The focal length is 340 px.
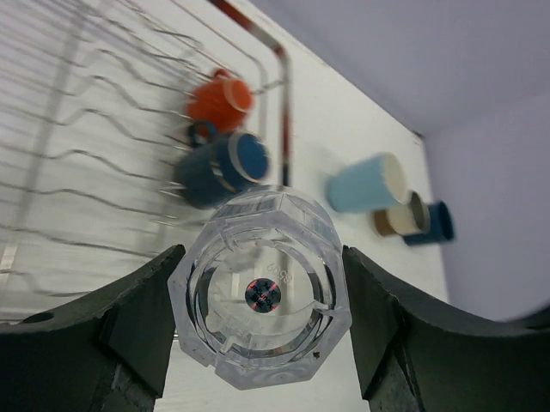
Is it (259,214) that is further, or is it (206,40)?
(206,40)

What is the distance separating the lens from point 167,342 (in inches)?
4.43

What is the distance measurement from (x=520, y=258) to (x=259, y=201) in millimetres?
873

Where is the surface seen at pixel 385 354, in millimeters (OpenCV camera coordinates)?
(24, 34, 78)

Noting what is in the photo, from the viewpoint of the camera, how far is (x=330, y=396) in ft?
1.465

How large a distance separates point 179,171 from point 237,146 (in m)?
0.076

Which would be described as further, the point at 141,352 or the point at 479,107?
the point at 479,107

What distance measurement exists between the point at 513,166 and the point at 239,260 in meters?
0.938

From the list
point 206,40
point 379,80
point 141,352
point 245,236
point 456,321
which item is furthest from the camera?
point 379,80

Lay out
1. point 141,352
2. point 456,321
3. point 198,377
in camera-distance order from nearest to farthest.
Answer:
point 456,321
point 141,352
point 198,377

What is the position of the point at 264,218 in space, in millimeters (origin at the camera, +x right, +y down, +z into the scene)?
(-6, 3, 119)

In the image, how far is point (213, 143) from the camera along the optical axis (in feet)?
0.980

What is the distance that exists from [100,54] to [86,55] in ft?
0.048

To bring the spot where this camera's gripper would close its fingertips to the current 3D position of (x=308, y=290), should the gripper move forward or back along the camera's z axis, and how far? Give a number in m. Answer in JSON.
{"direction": "back", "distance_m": 0.027}

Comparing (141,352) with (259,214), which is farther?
(259,214)

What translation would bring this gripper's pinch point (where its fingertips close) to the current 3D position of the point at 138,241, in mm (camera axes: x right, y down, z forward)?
(-126, 7, 168)

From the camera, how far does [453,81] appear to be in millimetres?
782

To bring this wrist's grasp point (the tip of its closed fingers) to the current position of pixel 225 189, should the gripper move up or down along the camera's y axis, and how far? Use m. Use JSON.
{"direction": "up", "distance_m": 0.042}

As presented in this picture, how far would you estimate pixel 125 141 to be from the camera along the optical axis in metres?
0.330

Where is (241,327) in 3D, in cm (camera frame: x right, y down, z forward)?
(-1.4, 4.3, 12.1)

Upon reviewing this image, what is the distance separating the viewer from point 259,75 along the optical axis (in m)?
0.501

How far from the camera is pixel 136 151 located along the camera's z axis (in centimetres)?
33.6

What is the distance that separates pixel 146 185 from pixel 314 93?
0.378 meters

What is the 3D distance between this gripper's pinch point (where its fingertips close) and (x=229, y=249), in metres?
0.032

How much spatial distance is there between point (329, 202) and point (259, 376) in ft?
1.473

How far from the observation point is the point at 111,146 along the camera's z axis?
0.319m

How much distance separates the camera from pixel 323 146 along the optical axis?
22.86 inches
